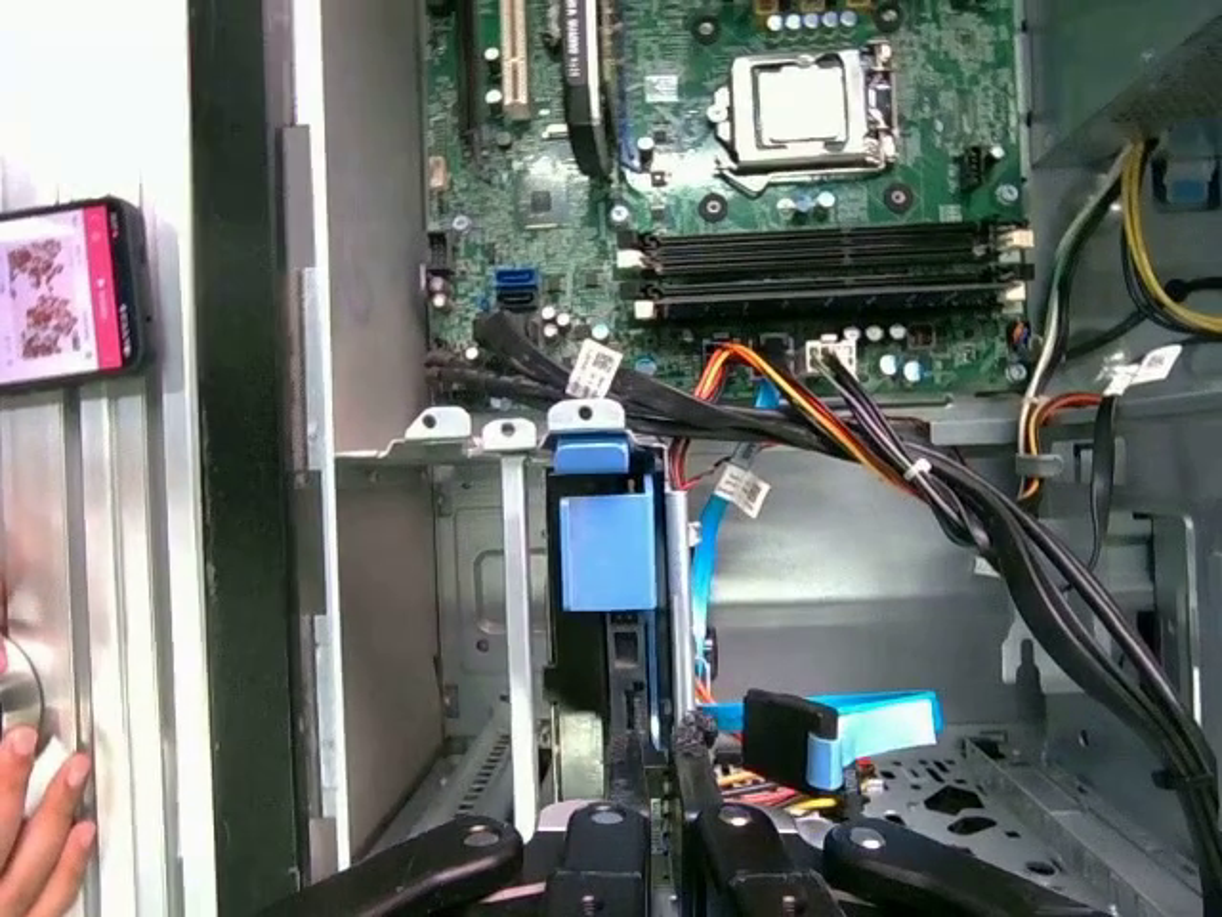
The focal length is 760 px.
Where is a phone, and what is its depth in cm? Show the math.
Location: (73, 258)
Edge pixels: (75, 203), (75, 383)
Apparent span = 383 - 203 = 180 px
Actual span ≈ 7.9 cm
Depth = focal length * actual span / apparent span = 760 * 7.9 / 180 = 33.4 cm
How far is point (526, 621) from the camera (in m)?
0.177
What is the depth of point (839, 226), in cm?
30.6
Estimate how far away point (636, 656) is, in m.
0.178
